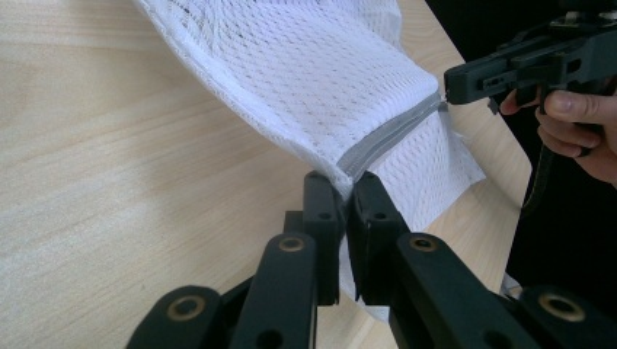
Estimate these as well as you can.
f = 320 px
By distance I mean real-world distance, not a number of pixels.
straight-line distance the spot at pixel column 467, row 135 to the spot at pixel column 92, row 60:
0.398m
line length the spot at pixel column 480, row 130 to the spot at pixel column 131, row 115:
0.442m
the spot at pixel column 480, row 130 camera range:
0.441m
